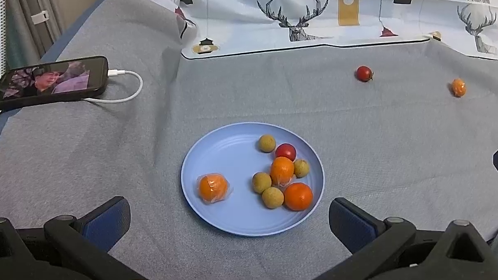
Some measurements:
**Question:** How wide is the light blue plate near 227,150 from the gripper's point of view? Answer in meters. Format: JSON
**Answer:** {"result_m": 0.194}

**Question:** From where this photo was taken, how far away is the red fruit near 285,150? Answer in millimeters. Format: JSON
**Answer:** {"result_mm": 434}

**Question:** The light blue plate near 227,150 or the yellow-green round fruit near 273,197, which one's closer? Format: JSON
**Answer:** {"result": "yellow-green round fruit"}

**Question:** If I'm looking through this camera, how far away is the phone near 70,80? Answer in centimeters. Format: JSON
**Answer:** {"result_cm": 33.5}

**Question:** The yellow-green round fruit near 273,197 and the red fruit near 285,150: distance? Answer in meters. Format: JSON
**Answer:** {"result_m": 0.080}

